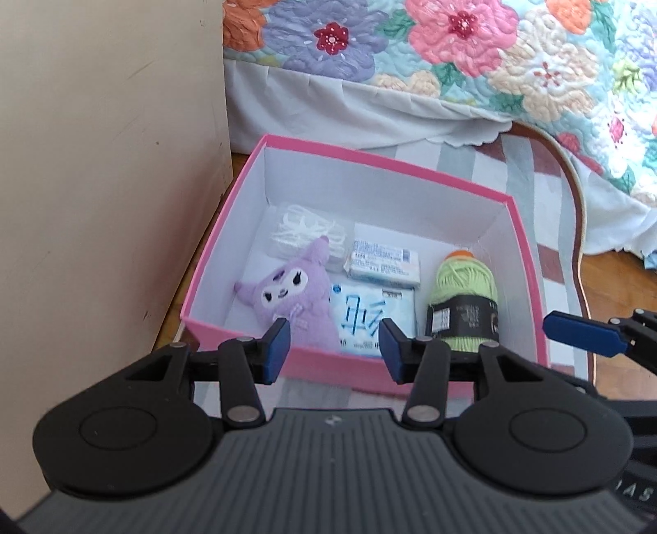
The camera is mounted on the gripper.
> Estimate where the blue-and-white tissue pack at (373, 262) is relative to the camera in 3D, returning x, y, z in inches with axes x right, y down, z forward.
(1.8, 0.4, 12.8)
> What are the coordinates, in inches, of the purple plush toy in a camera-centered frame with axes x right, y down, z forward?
(-1.2, 1.3, 10.2)
